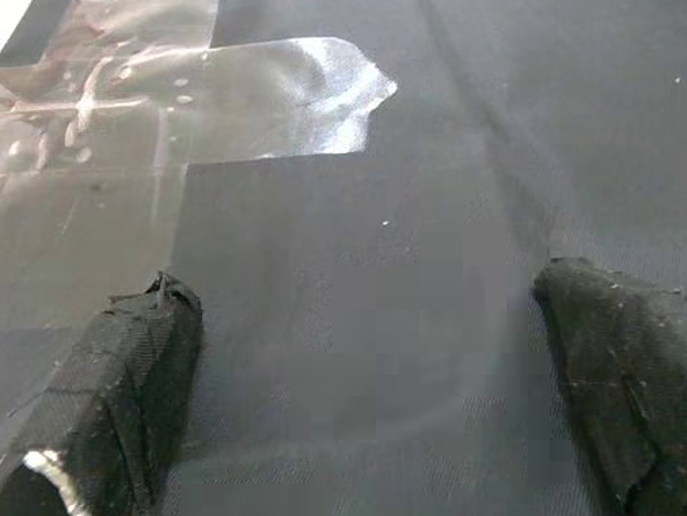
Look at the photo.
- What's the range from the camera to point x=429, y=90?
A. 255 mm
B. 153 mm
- B. 153 mm
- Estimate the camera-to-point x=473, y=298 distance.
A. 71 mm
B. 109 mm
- B. 109 mm
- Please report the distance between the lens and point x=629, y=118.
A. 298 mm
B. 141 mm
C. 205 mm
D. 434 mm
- B. 141 mm
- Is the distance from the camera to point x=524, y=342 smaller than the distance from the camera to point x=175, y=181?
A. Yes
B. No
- A. Yes
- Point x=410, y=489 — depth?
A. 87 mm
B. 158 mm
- A. 87 mm
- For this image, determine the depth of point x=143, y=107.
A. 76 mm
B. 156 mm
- B. 156 mm
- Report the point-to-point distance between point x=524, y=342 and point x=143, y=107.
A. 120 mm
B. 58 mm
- A. 120 mm
